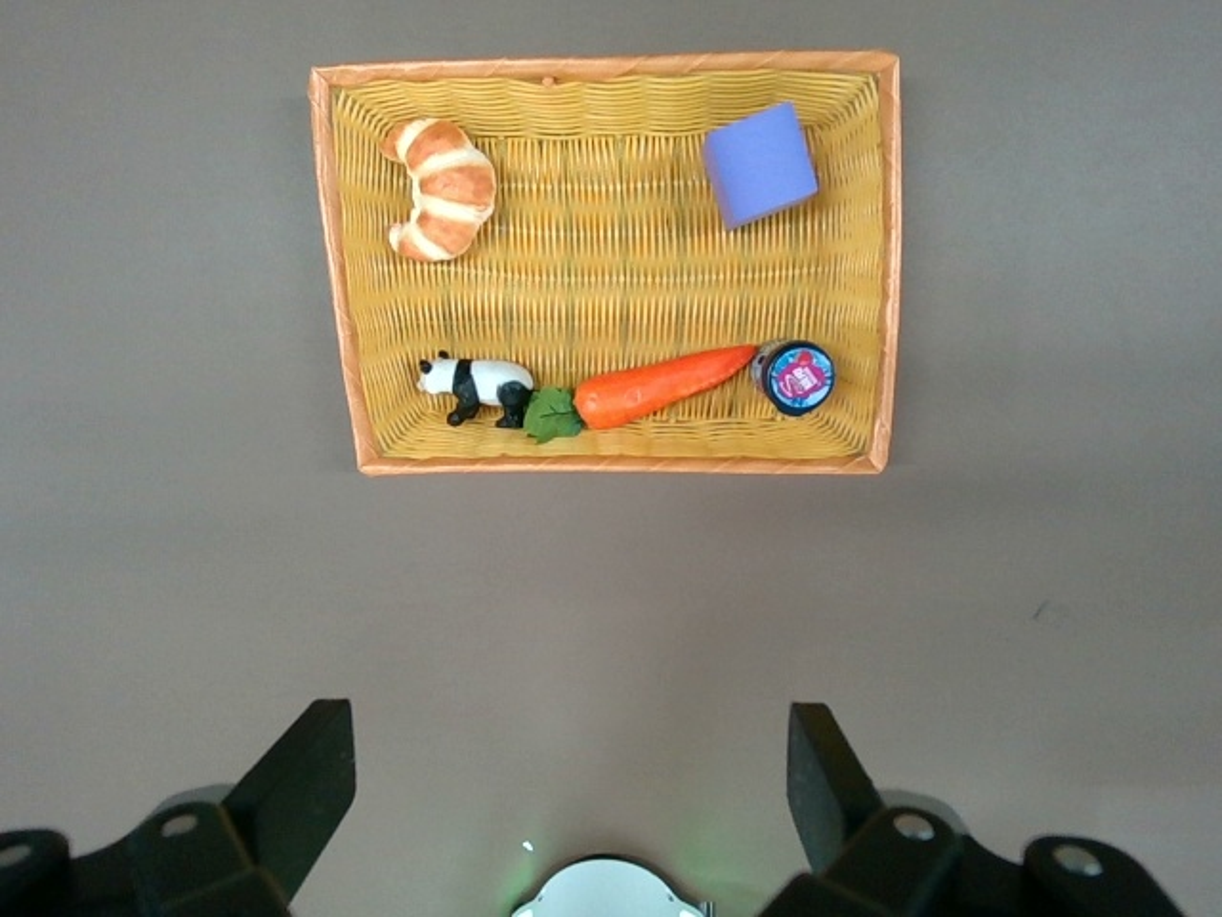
Prompt: Which would a vertical shutter slit moving right-to-left across the frame expose first, the block at (x=757, y=157) or the croissant?
1. the block 2. the croissant
Response: 1.

Prompt: Would pushing the panda toy to the left, as seen from the camera, move it toward the block at (x=757, y=157)?
1. yes 2. no
Response: 2.

